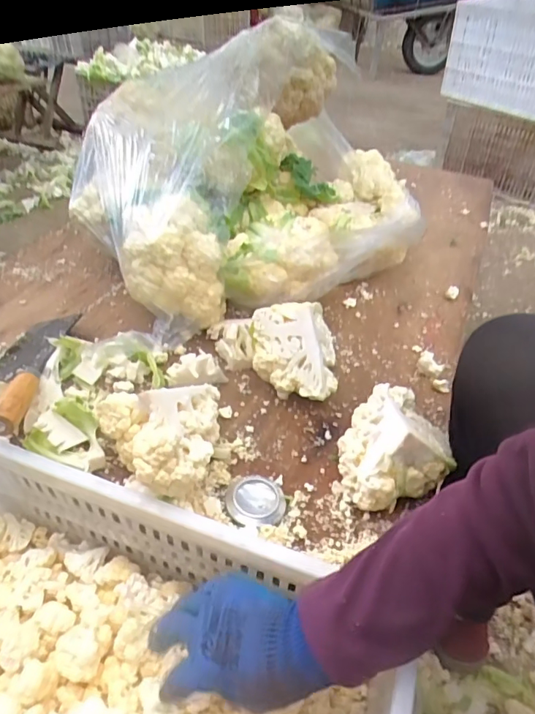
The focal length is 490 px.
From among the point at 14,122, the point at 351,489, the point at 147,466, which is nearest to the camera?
the point at 147,466

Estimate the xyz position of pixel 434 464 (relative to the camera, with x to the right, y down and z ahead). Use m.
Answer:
(0.172, 0.110, 0.503)

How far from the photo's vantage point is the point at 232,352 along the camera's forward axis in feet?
2.176

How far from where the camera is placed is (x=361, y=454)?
53.0cm

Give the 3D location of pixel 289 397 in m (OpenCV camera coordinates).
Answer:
(0.028, 0.053, 0.634)

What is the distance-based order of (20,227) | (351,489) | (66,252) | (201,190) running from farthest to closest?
(20,227) > (66,252) > (201,190) > (351,489)

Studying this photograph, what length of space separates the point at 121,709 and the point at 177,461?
0.242m

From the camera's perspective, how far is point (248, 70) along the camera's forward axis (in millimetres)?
666

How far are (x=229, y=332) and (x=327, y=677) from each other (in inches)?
17.48

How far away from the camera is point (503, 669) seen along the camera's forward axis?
0.665m

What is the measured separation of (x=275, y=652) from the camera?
1.244 feet

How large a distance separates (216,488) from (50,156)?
181.1cm

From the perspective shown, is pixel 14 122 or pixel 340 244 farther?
pixel 14 122

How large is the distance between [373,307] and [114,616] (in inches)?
22.67

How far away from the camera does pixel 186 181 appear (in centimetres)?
63.9

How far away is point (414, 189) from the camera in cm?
118.9

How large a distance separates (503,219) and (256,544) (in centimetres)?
151.5

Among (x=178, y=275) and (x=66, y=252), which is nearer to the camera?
(x=178, y=275)

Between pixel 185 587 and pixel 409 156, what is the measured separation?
6.258 ft

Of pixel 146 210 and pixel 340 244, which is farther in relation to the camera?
pixel 340 244

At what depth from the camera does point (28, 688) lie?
480mm

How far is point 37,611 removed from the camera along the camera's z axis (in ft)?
1.780

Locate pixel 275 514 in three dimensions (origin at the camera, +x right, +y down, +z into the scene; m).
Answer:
(0.009, 0.164, 0.509)
